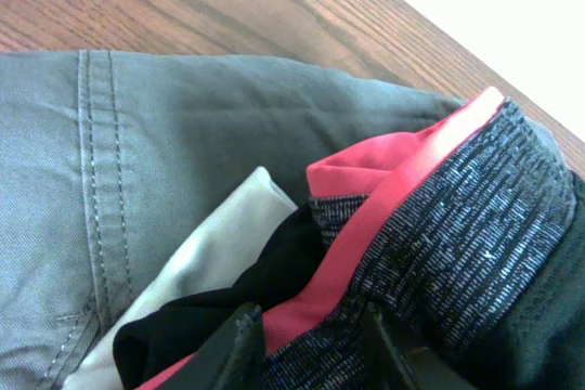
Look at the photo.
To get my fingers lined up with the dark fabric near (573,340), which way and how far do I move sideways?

right: 6.9 cm

